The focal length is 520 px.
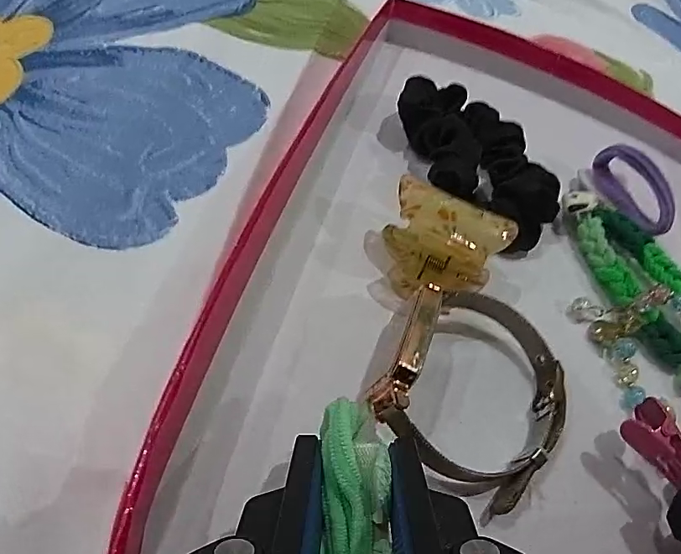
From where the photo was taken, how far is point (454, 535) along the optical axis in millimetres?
80

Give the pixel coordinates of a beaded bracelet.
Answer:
(672, 350)

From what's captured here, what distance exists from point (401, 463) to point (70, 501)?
0.267 feet

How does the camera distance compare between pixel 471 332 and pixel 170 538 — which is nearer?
pixel 170 538

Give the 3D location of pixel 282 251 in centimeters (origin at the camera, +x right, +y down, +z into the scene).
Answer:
(-1.8, -0.8, 16.3)

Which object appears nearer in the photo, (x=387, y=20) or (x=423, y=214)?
(x=423, y=214)

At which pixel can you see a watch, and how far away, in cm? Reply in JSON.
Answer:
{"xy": [496, 409], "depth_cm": 15.0}

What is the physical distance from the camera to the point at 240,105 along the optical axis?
194 millimetres

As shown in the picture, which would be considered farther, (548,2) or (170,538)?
(548,2)

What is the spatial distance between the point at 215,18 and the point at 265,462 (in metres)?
0.198

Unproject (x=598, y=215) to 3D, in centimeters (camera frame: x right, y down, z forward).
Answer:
(10.9, -2.8, 20.0)

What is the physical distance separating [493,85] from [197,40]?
15.0 cm

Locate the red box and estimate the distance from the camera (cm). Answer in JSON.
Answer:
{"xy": [244, 291], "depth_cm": 15.0}

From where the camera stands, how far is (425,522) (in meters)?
0.084

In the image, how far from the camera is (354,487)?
0.113 meters

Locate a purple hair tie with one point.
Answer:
(634, 182)

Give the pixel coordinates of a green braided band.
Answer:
[621, 266]

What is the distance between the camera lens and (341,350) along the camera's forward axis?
0.493 ft

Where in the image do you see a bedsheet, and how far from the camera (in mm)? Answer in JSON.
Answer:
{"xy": [1, 107], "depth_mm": 167}

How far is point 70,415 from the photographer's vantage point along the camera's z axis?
117 millimetres

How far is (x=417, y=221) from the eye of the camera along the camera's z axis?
160 millimetres

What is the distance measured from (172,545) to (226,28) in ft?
0.686

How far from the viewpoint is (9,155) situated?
156mm
